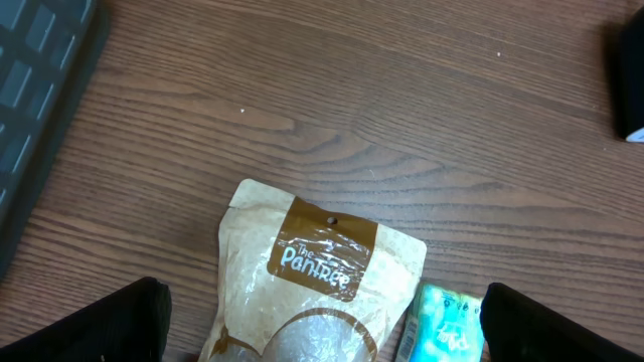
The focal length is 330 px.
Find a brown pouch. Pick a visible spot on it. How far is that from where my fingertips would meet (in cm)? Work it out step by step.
Where the fingertips would meet: pixel (320, 297), depth ≈ 9.5 cm
Brown pouch: pixel (313, 282), depth ≈ 22.7 cm
Forward = object depth − fingertip depth = 22.7 − 9.5 = 13.2 cm
Right of the fingertips ≈ -0.6 cm
Down from the fingertips ≈ 3.6 cm
Total distance = √(forward² + right² + down²) = √(13.2² + (-0.6)² + 3.6²) = 13.7 cm
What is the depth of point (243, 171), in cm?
26.1
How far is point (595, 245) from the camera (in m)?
0.28
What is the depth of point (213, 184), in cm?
25.7
